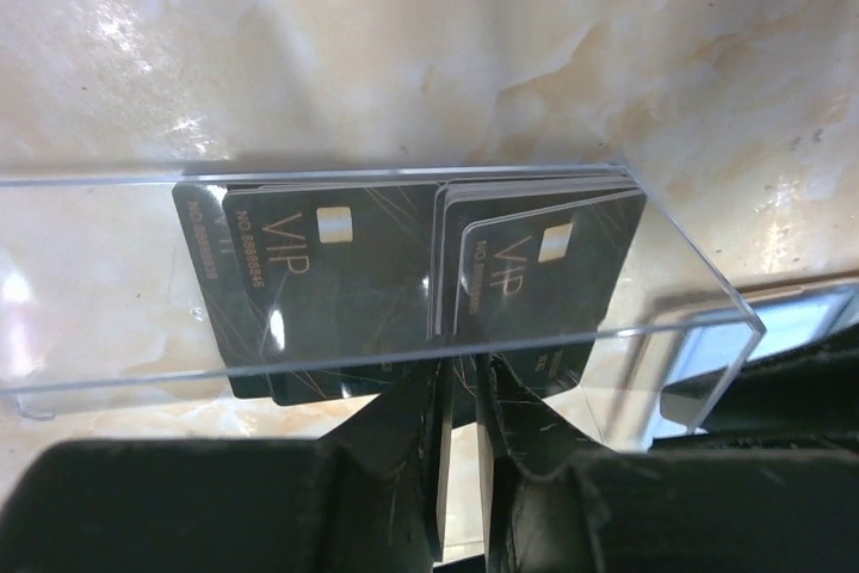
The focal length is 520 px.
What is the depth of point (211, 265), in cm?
13.8
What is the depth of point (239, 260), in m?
0.137
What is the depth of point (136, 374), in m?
0.168
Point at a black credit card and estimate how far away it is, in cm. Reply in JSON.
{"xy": [332, 244], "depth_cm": 13.5}
